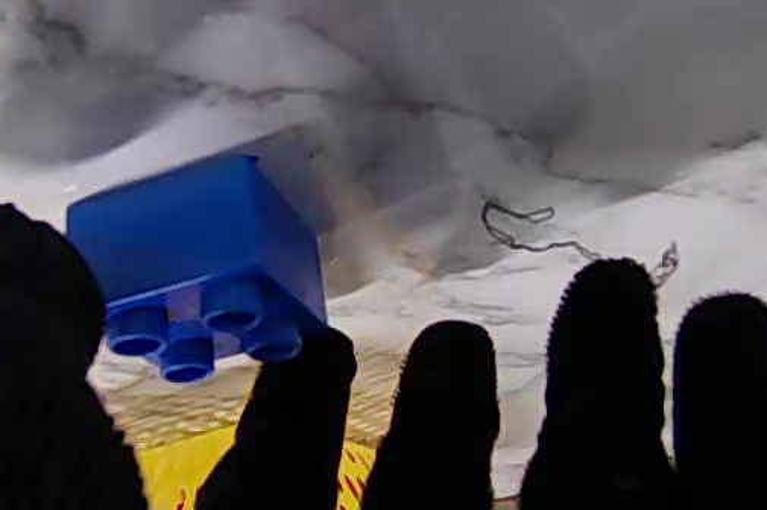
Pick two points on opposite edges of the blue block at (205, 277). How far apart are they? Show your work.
Real size ≈ 3.1 cm
Opposite edges: (171, 169), (231, 357)
Size in pixels = sqrt((231 - 171)^2 + (357 - 169)^2) = 197 px
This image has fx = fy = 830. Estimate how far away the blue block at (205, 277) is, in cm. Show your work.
Depth = focal length * real size / size in pixels = 830 * 3.1 / 197 = 13.1 cm
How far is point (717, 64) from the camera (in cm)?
12.6
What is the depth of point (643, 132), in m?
0.140
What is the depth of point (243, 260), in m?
0.119
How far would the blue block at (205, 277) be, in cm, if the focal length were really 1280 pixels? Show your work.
Depth = focal length * real size / size in pixels = 1280 * 3.1 / 197 = 20.1 cm
